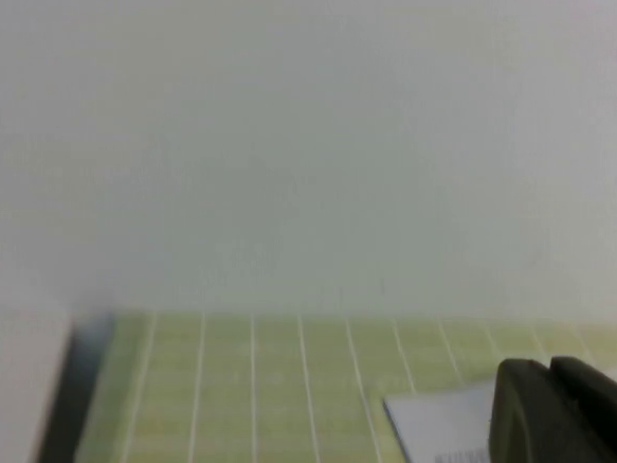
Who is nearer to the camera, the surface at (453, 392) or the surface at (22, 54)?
The surface at (22, 54) is closer.
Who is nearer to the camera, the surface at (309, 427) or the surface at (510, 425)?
The surface at (510, 425) is closer.
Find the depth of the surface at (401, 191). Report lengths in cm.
Depth: 62.6 cm.
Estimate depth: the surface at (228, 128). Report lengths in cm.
Its depth is about 57.0 cm.
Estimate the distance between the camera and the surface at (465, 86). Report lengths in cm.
57.3 cm, roughly.
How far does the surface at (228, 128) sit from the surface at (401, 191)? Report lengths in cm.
It comes to 18.0 cm.
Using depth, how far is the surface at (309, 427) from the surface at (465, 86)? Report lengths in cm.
Estimated: 32.9 cm.
